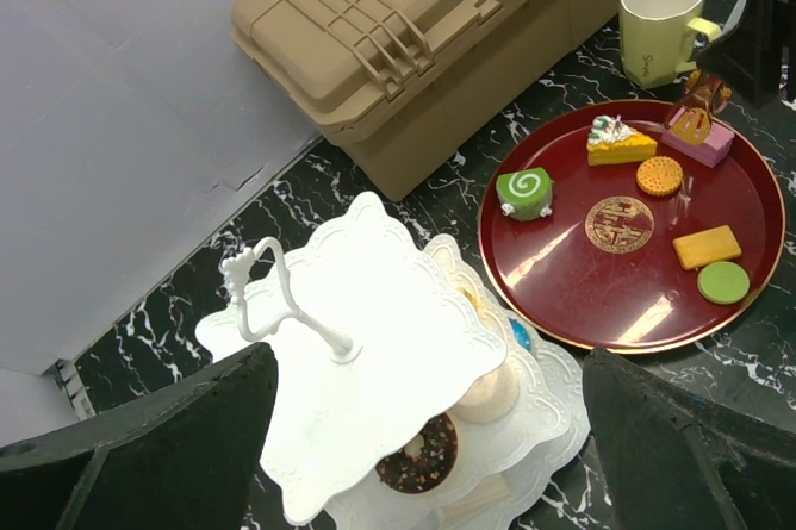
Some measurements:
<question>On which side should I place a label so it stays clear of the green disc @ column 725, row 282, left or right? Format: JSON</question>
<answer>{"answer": "left"}</answer>
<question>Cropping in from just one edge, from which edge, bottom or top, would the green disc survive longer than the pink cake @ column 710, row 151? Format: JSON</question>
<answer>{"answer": "top"}</answer>
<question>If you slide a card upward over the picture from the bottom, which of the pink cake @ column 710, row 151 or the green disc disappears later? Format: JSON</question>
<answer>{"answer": "the pink cake"}</answer>
